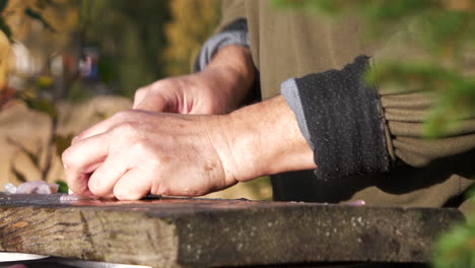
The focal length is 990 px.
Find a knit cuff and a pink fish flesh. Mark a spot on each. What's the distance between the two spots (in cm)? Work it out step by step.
Knit cuff: pixel (340, 120), depth: about 68.2 cm
Pink fish flesh: pixel (32, 188), depth: about 85.2 cm
Difference across the image: about 25.2 cm
Depth difference = 85.2 - 68.2 = 17.0 cm
Distance = sqrt(difference across the image^2 + depth difference^2) = sqrt(25.2^2 + 17.0^2) = 30.4 cm
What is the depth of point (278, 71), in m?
0.96
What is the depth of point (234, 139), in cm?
71.4
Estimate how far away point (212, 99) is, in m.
0.95
